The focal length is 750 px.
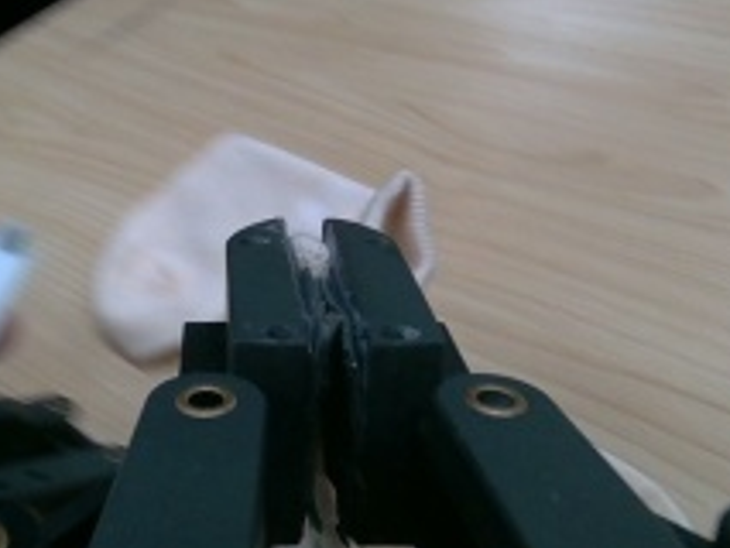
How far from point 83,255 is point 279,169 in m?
0.10

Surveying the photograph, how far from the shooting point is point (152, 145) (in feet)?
1.19

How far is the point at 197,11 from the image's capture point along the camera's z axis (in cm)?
45.9

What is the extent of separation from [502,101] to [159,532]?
1.084ft

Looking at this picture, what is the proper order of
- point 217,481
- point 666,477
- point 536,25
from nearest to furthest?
point 217,481, point 666,477, point 536,25

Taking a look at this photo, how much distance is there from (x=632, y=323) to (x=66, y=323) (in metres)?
0.20

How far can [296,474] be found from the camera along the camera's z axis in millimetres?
77

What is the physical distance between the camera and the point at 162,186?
0.34 meters

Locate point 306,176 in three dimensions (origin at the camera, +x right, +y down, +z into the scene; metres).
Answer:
(-0.023, -0.038, 0.291)

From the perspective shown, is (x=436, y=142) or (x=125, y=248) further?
(x=436, y=142)

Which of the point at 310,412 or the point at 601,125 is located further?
the point at 601,125

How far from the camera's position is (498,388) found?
0.244ft

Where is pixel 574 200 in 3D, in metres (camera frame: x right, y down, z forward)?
(0.080, -0.029, 0.306)

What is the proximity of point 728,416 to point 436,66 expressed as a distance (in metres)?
0.22

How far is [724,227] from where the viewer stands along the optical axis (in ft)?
0.95

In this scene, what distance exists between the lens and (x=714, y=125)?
0.33 m

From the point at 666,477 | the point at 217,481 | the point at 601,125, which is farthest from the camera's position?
the point at 601,125

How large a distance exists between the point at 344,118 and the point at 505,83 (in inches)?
3.06

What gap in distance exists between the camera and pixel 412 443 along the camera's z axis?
7.9cm

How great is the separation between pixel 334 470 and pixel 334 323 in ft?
0.05

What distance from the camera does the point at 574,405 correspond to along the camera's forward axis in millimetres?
242

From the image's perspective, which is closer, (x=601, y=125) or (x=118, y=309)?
(x=118, y=309)

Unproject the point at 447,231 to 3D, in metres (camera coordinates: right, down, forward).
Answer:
(0.031, -0.017, 0.301)
